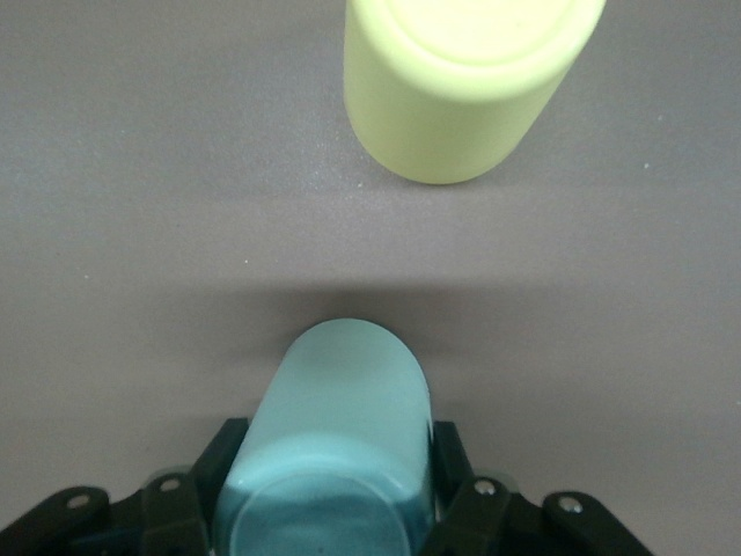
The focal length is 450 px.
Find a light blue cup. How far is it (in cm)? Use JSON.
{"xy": [328, 480], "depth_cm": 11.0}
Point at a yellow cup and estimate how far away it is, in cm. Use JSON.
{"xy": [452, 80], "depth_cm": 9.8}
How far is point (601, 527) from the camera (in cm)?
9.7
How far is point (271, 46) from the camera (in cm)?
17.6
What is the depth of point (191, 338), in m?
0.188
